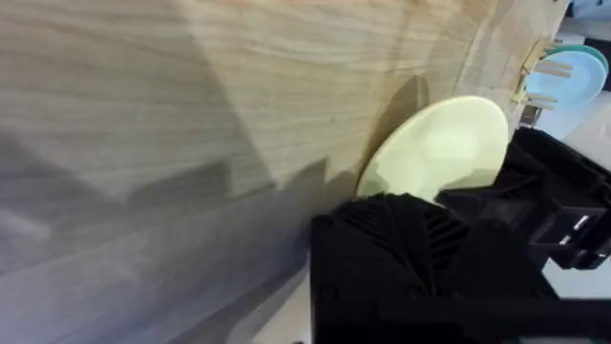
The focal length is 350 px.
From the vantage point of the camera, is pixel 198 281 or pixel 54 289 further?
pixel 198 281

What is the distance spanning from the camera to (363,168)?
19.4 centimetres

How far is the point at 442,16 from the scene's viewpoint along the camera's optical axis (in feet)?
0.667

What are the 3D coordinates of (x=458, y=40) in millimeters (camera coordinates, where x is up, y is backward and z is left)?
(95, -246, -110)

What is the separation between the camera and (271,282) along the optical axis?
15.4 cm

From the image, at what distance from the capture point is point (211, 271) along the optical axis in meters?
0.117

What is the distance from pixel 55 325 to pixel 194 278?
0.127 ft

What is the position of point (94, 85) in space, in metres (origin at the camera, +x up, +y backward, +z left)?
(0.017, -0.066, 0.040)

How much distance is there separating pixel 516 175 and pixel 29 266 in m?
0.279

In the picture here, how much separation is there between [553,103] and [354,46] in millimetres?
686

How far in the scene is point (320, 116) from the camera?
13.5 centimetres

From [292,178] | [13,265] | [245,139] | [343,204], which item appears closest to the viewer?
[13,265]

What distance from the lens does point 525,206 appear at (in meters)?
0.232

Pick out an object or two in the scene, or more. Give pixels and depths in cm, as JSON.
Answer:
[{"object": "light blue plate", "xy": [580, 71], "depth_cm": 59.7}]

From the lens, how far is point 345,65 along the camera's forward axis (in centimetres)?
13.7

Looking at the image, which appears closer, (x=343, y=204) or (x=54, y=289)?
(x=54, y=289)

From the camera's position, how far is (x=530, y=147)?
28.8cm

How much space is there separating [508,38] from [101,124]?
0.456 metres
